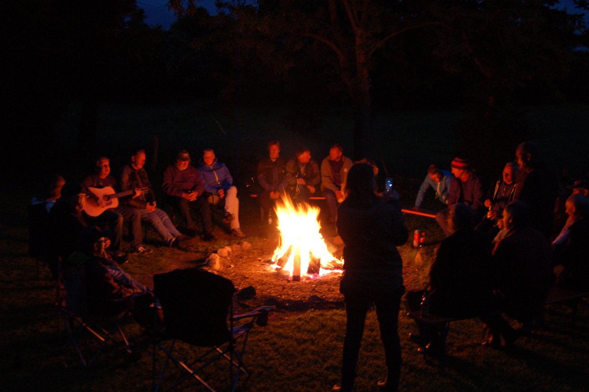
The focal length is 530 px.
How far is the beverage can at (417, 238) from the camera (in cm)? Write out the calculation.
Edges: (417, 229), (416, 248)
True span ≈ 27.6 cm
Span in the image = √((417 - 416)² + (248 - 229)²) = 19 px
Distance = focal length × true span / span in the image = 530 × 27.6 / 19 = 769.9 cm
